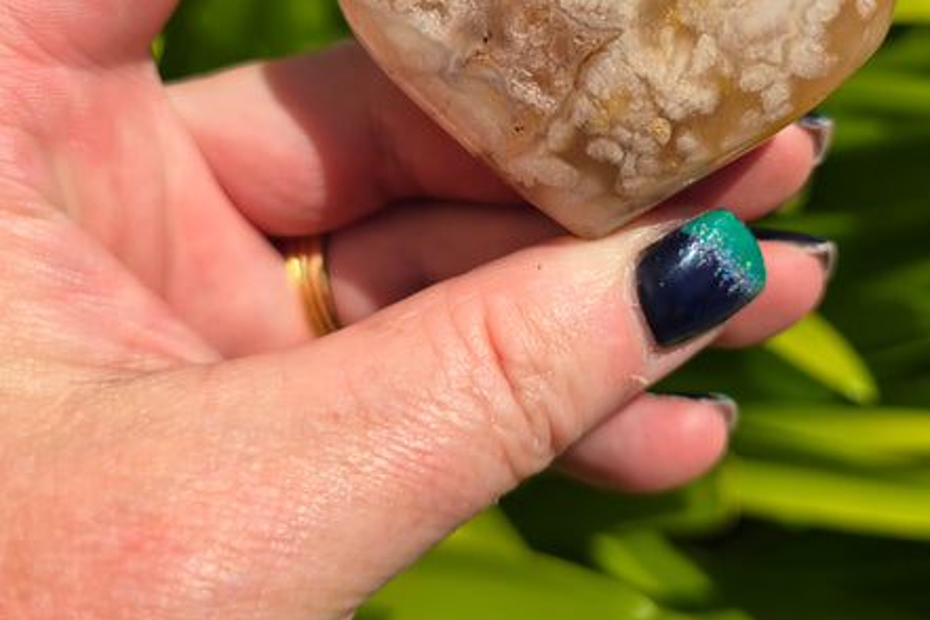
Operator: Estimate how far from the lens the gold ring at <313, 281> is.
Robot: Close to 20.3 cm.
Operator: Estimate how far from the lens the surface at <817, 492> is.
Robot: Close to 18.9 cm.
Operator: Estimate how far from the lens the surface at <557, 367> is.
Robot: Close to 14.9 cm.
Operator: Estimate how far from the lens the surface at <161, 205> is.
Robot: Close to 18.6 cm.
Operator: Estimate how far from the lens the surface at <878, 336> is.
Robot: Close to 22.0 cm.
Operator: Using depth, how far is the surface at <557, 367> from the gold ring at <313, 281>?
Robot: Just about 6.3 cm.
